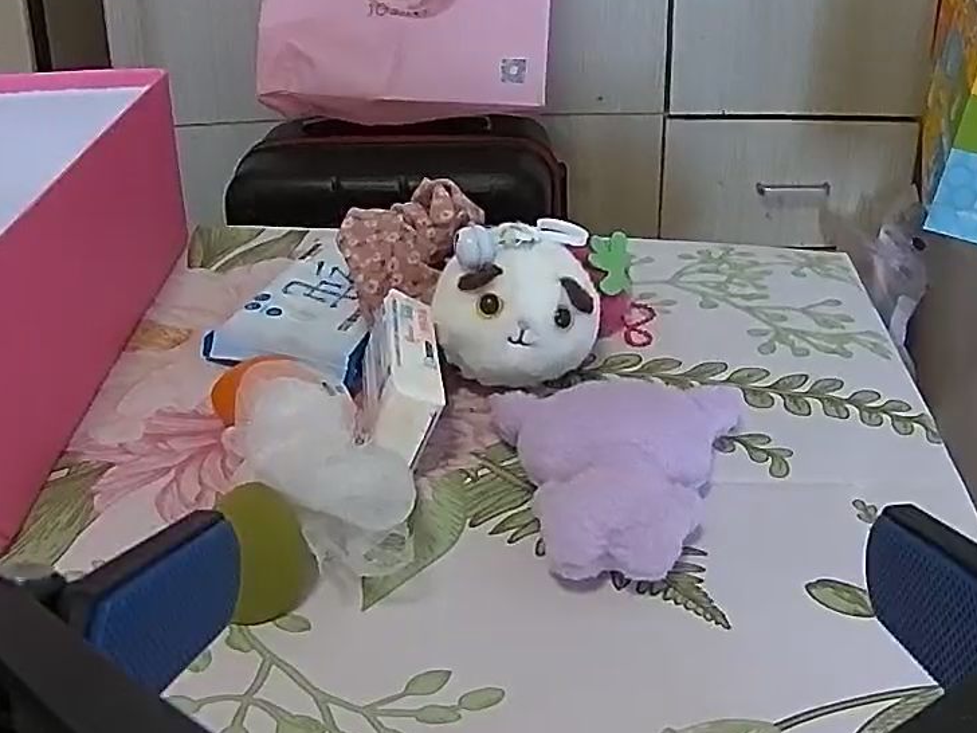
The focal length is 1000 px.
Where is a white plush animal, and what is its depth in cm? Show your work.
Pixel: (516, 308)
Edges: (431, 306), (597, 306)
Apparent size = 597 - 431 = 166 px
Physical size ≈ 7.3 cm
Distance = focal length * physical size / apparent size = 1000 * 7.3 / 166 = 44.0 cm
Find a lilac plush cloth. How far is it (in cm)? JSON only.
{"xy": [619, 454], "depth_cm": 37.1}
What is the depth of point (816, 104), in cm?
124.2
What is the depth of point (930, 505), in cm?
39.7
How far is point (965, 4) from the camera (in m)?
0.867
